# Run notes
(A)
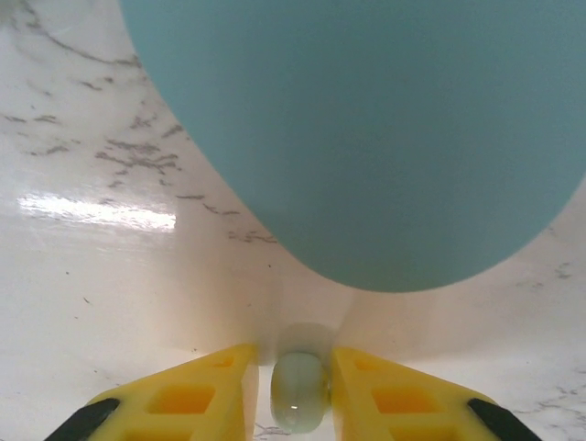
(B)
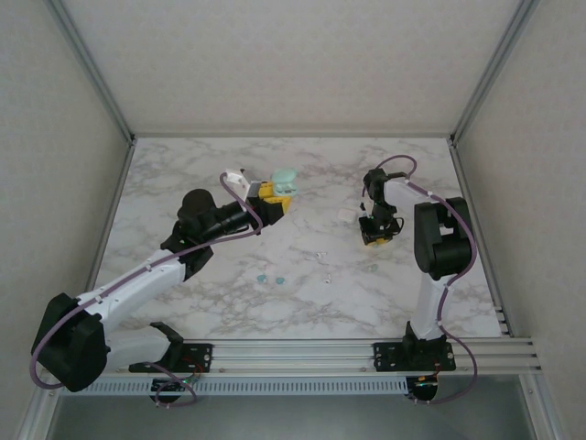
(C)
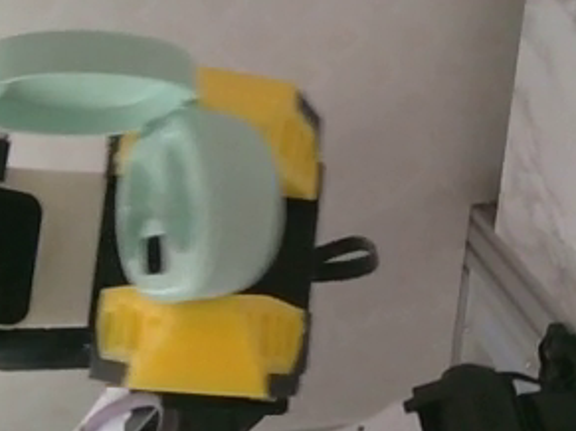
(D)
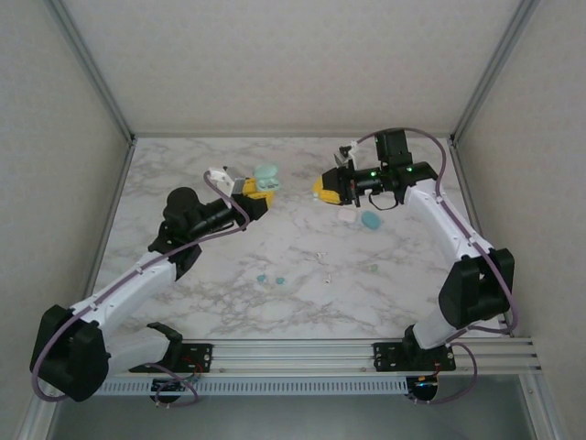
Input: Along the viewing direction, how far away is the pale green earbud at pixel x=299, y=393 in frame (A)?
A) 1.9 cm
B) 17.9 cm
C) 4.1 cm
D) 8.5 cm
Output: D) 8.5 cm
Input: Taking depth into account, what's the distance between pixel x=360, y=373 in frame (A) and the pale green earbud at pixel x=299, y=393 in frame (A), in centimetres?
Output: 2.0 cm
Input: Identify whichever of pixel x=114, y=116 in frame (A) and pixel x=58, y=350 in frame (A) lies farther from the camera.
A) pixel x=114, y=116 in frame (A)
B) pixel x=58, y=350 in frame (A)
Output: B) pixel x=58, y=350 in frame (A)
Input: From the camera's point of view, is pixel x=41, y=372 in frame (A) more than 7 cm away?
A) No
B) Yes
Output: B) Yes
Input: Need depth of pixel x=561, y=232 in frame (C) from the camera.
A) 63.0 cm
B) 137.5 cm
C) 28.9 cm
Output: A) 63.0 cm
